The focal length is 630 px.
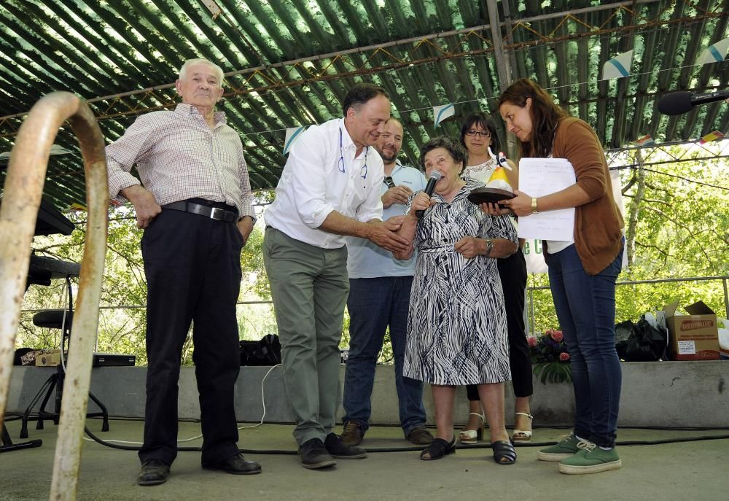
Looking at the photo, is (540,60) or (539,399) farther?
(540,60)

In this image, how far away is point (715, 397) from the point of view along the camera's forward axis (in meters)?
3.70

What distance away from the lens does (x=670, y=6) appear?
6441mm

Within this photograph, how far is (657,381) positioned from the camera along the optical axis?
386 centimetres

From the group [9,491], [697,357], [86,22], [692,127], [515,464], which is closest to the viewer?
[9,491]

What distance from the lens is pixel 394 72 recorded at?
7.50 meters

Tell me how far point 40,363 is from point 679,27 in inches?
281

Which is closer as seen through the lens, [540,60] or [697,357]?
[697,357]

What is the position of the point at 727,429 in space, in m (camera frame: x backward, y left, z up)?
(-3.55, -2.05, -1.01)

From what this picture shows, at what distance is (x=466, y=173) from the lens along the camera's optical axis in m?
3.64

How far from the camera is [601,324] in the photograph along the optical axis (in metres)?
2.43

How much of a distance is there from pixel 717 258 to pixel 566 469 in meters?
17.2

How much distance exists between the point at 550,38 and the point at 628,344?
149 inches

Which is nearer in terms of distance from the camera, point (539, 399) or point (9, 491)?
point (9, 491)

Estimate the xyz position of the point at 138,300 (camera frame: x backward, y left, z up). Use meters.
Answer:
(-16.17, 5.81, -1.30)

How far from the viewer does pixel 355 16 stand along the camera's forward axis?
662cm

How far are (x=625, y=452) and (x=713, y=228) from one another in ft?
52.3

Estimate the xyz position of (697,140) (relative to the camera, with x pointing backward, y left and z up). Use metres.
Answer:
(-8.42, -4.46, 1.48)

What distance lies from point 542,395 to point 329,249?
6.31ft

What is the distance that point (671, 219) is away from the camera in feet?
55.3

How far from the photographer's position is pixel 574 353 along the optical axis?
2.66 meters

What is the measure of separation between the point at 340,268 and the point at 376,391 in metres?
1.60

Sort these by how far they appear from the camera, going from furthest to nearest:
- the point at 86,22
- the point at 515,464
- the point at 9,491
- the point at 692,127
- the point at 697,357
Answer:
the point at 692,127 > the point at 86,22 > the point at 697,357 > the point at 515,464 > the point at 9,491
